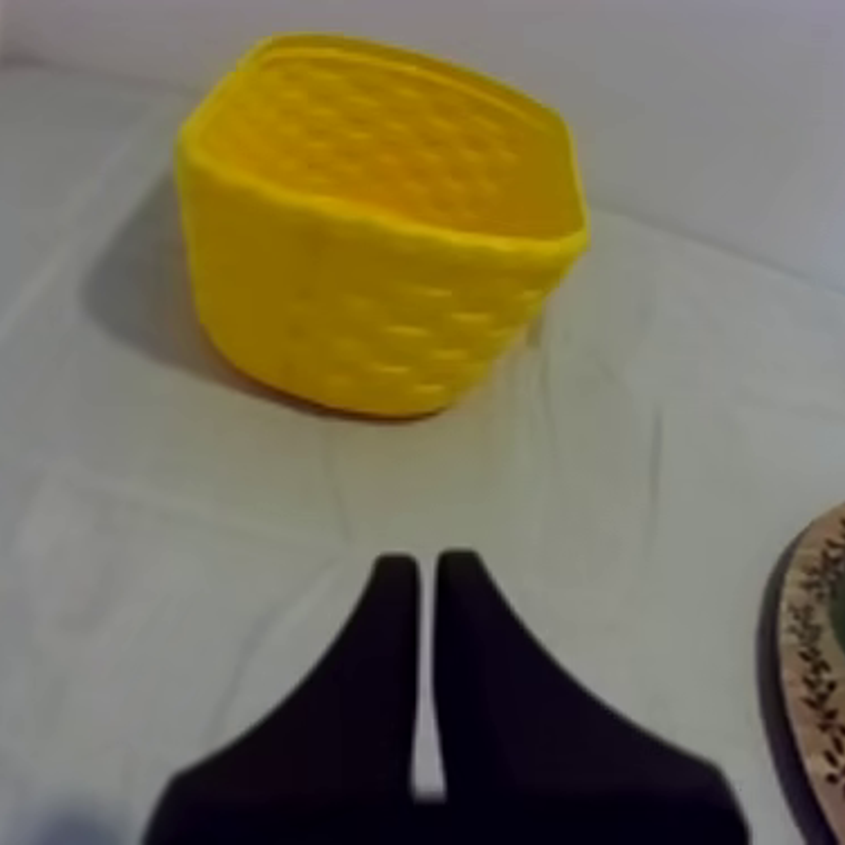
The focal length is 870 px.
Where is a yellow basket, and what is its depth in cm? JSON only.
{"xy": [329, 212], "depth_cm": 34.8}
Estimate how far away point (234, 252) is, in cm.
37.8
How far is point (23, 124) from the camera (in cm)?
63.1
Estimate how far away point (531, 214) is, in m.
0.475
